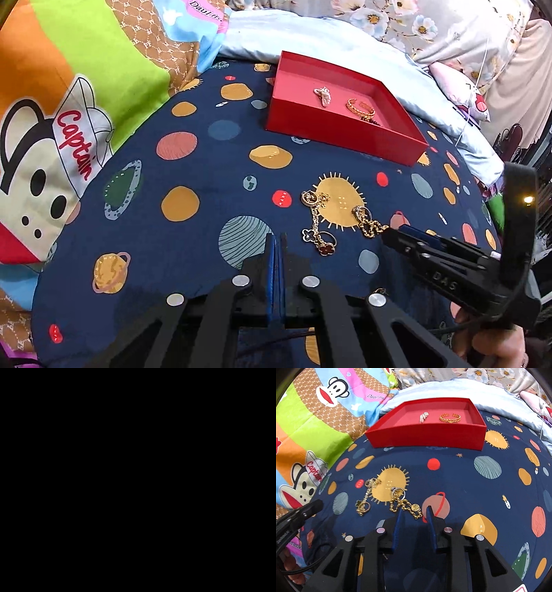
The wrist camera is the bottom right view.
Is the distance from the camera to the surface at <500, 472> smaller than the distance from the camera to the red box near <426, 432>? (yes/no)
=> Yes.
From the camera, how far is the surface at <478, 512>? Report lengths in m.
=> 0.108 meters.
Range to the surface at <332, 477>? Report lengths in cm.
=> 22.9 centimeters.
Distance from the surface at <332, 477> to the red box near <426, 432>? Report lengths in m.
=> 0.262 meters.
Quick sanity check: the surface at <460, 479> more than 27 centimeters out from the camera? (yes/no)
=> No.
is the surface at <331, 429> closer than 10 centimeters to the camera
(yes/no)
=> No.
